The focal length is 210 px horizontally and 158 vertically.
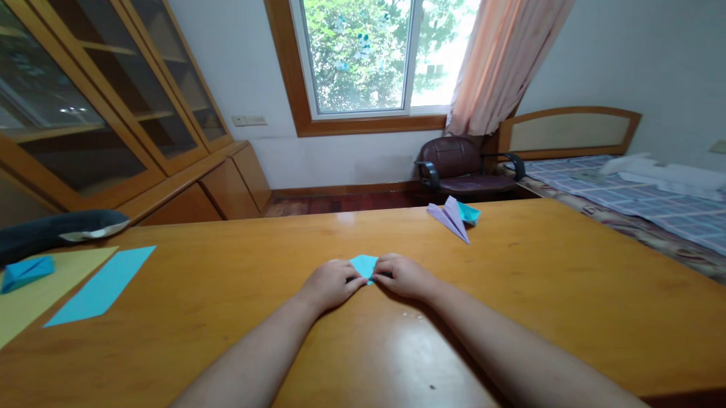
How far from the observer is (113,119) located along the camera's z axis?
27.67 inches

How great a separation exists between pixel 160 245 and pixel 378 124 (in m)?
1.58

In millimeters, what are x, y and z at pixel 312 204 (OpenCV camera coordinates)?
(-467, 0, 1955)

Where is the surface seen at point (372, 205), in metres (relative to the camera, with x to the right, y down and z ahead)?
(0.085, 0.012, 1.966)

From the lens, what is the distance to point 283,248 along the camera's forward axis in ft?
1.76

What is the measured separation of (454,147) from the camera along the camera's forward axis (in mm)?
1721

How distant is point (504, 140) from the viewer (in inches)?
67.10

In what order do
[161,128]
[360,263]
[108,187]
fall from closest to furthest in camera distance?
1. [360,263]
2. [108,187]
3. [161,128]

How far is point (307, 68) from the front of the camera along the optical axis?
4.271 ft

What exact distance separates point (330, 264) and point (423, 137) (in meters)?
1.68

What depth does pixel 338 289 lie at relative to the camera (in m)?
0.36

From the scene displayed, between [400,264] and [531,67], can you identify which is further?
[531,67]

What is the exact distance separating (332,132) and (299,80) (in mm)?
474

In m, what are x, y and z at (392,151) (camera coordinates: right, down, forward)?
(0.240, -0.572, 1.742)

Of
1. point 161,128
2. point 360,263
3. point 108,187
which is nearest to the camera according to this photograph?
point 360,263

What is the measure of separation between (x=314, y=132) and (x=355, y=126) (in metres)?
0.32

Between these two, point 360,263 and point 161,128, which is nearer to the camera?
point 360,263

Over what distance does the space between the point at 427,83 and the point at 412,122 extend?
285.48 inches

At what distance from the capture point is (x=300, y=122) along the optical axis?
5.065ft

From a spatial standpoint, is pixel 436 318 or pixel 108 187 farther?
pixel 108 187

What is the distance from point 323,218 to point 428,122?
1.53 meters

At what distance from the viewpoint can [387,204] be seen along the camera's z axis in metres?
1.95

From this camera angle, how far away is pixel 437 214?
618 mm
